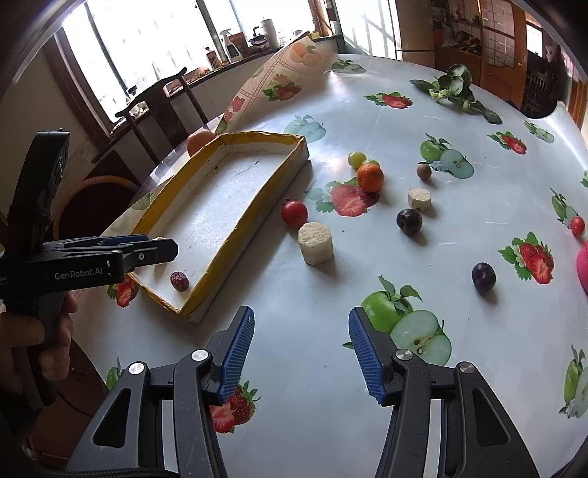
Sweeping across the image from its left edge, which of the red tomato near (294, 213) or the red date would the gripper draw level with first? the red date
If the gripper drifted off the red tomato near (294, 213) and ended up over the red date, which way did it drift, left or right? left
